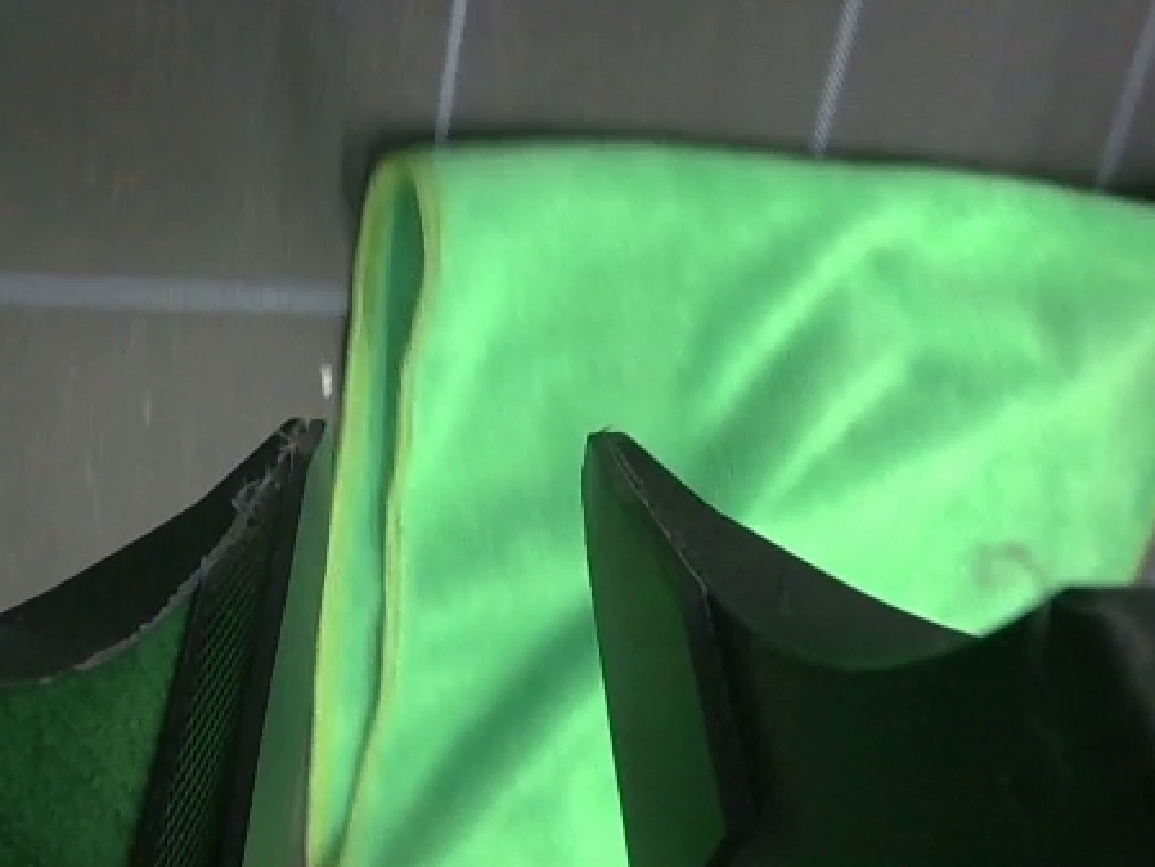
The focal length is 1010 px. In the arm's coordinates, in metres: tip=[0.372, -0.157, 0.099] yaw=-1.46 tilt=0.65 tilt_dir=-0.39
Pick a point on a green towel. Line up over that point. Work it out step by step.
Green towel: at (953, 382)
Going straight down, the gripper lands at: (320, 288)
Error right in the image: about 0.186 m
Error up in the image: about -0.045 m
Image right, in the arm's axes = (cos(yaw), sin(yaw)) = (cos(-1.46), sin(-1.46)) = (0.111, -0.994)
Image up, in the arm's axes = (-sin(yaw), cos(yaw)) = (0.994, 0.111)
Move = error right * image right + error up * image up = 0.186 * (0.111, -0.994) + (-0.045) * (0.994, 0.111) = (-0.024, -0.190) m
New position = tip + move = (0.372, -0.157) + (-0.024, -0.190) = (0.348, -0.347) m
Distance to move = sqrt((-0.024)^2 + (-0.190)^2) = 0.192 m
Lined up before the move (within 0.02 m)? 0.192 >= 0.02, so no
